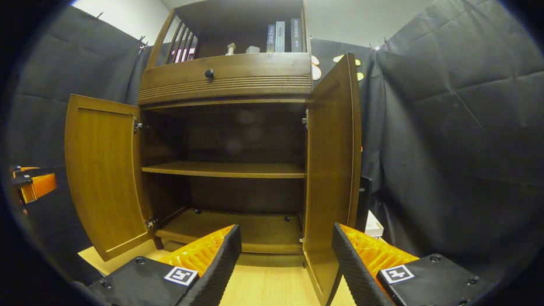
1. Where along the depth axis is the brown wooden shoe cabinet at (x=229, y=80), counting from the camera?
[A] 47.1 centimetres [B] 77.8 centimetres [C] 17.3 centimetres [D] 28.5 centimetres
A
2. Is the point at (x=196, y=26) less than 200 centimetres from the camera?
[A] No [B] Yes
B
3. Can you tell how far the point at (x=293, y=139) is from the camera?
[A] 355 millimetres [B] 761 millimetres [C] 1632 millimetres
B
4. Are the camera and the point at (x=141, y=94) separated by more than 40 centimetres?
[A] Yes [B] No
A
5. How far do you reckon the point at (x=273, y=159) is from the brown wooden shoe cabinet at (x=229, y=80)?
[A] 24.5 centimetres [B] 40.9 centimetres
B
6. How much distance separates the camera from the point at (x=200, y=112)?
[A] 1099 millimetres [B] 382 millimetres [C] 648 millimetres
C
